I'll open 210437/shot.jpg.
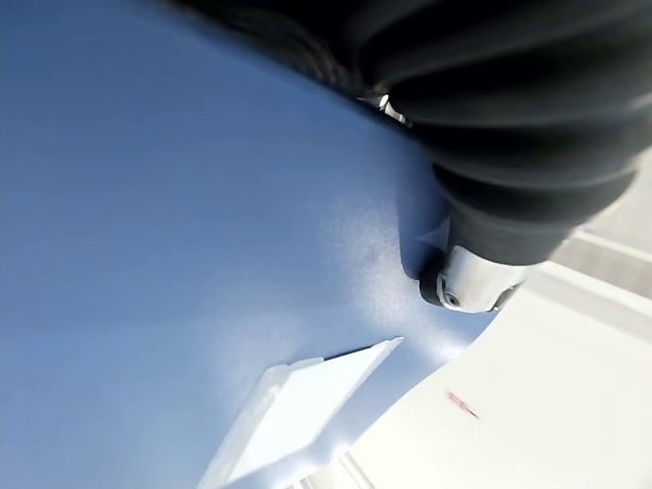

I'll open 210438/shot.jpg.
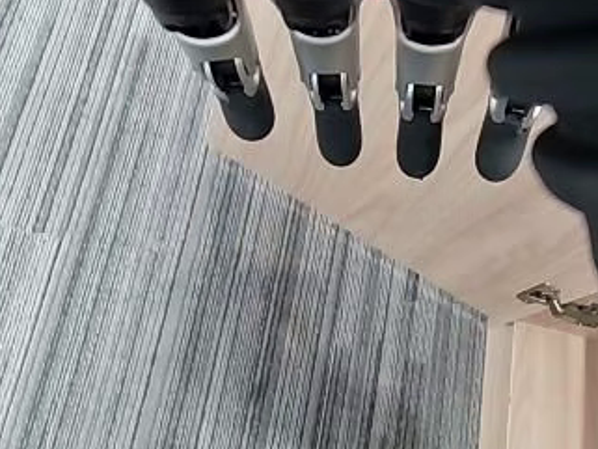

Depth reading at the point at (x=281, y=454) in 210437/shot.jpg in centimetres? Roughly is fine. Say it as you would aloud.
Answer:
Fifteen centimetres
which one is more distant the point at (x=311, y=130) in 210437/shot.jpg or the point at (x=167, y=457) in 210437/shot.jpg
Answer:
The point at (x=167, y=457) in 210437/shot.jpg
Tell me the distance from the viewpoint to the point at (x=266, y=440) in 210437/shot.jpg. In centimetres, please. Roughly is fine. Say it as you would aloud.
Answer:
Fourteen centimetres
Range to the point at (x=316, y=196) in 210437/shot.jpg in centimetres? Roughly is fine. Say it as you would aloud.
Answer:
Eight centimetres
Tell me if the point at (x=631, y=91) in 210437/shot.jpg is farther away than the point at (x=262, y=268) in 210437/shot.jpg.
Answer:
No
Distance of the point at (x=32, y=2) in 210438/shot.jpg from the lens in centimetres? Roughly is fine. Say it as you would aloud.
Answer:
Seventy-two centimetres
